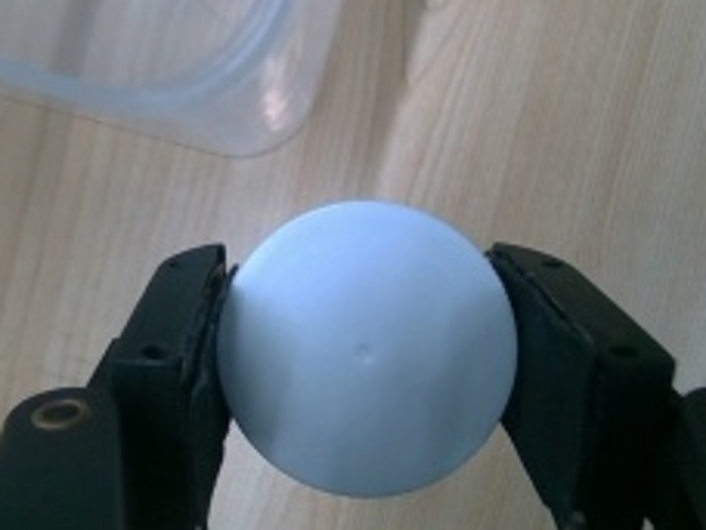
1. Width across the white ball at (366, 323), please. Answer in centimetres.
3.8 cm
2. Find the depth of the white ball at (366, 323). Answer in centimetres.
8.6 cm
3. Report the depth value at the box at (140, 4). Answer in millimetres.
252 mm
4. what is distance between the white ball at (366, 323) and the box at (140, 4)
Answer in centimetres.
20.7 cm
